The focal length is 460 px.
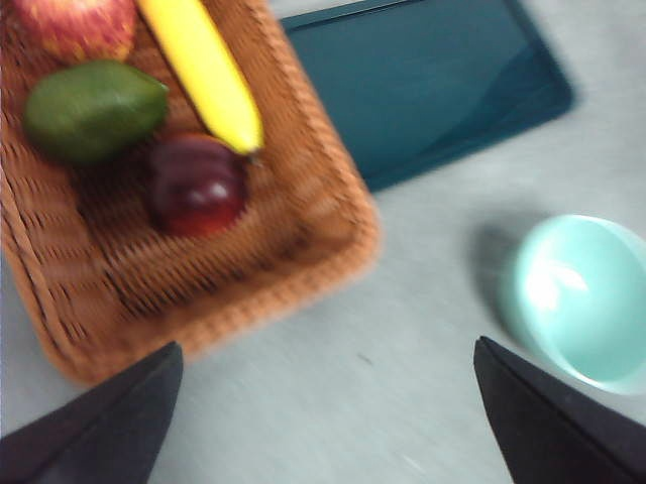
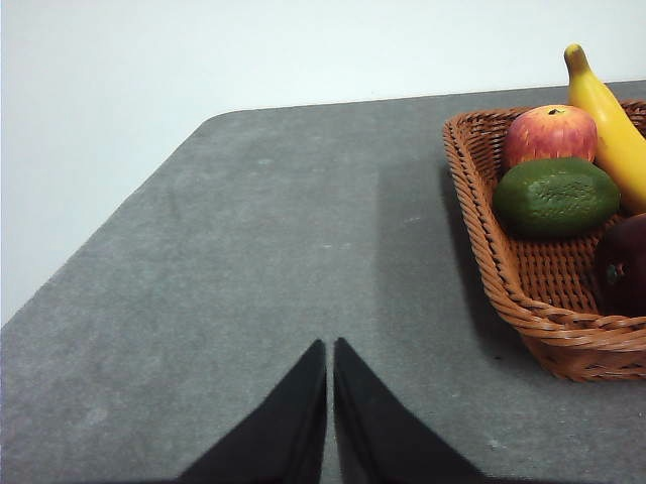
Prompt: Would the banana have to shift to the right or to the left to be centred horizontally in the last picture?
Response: left

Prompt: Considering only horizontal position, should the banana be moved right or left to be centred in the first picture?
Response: right

